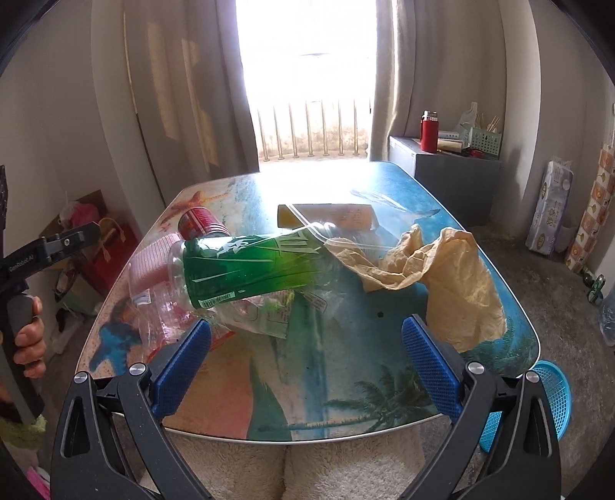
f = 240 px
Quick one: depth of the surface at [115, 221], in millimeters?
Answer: 899 mm, roughly.
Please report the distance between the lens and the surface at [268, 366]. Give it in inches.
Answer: Somewhere near 8.0 in.
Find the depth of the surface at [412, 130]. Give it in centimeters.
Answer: I'd say 110.1 cm.
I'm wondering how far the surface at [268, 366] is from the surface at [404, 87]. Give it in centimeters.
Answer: Around 132.7 cm, point to point.
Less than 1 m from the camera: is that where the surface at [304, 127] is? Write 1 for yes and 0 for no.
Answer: 0
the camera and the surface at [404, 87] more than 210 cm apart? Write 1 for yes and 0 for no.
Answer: 0
